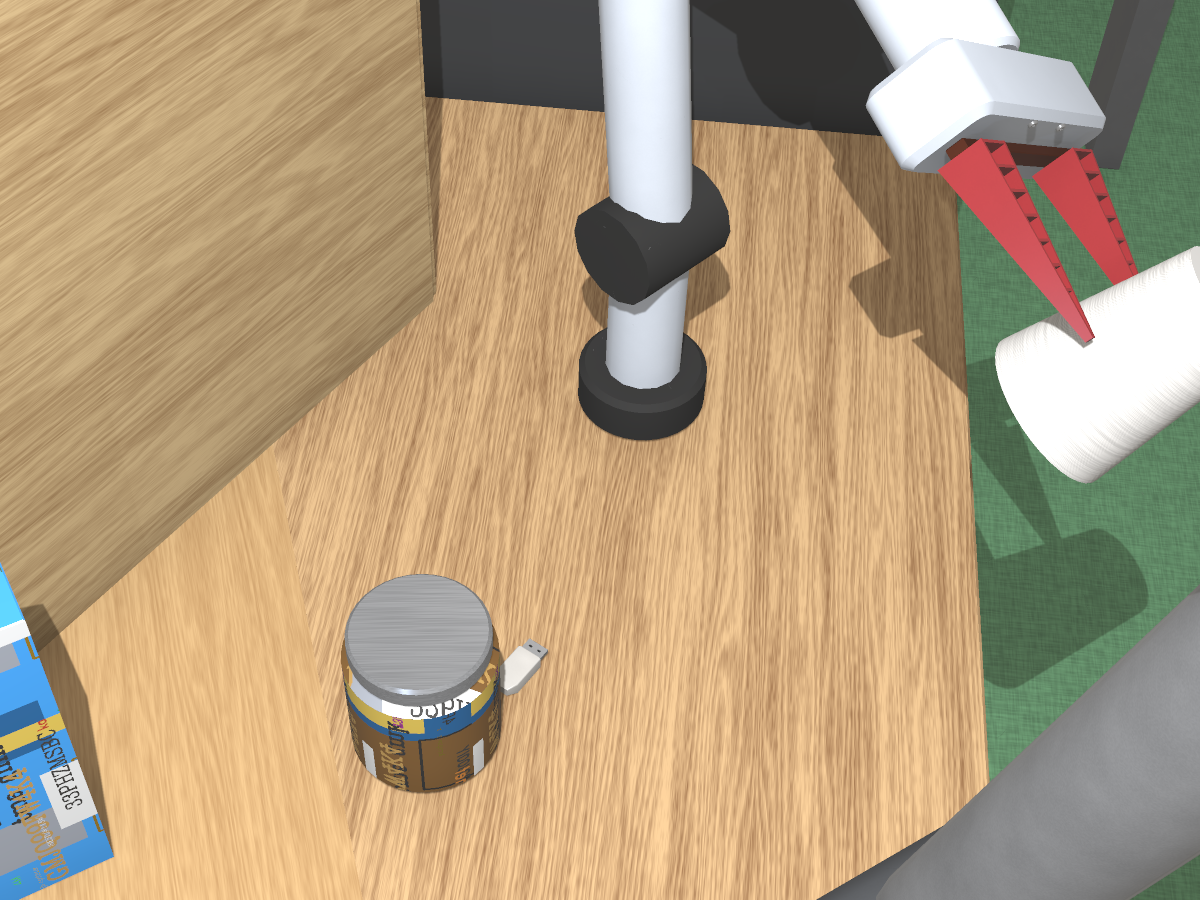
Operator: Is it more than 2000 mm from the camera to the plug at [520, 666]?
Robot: nope
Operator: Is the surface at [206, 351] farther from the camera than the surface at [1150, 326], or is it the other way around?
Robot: the surface at [206, 351]
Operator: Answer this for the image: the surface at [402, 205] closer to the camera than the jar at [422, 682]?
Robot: nope
